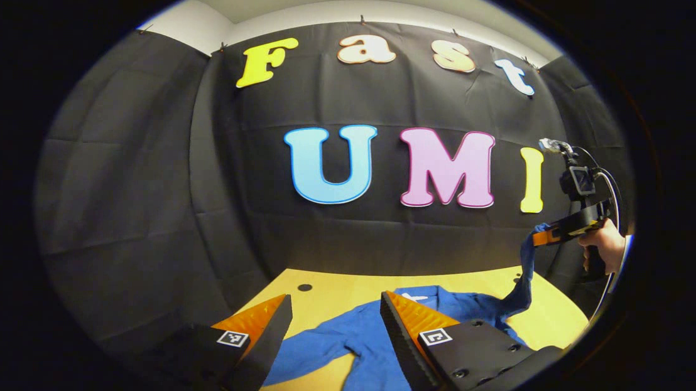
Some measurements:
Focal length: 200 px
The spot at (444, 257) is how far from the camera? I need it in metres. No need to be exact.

roughly 0.69 m

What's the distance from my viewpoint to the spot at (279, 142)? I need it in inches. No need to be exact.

roughly 29 in

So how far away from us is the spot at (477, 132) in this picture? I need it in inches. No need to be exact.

roughly 24 in

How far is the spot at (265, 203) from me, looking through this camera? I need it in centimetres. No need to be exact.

roughly 78 cm

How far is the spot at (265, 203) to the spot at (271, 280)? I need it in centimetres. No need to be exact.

roughly 46 cm

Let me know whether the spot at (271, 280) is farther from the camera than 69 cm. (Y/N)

Y

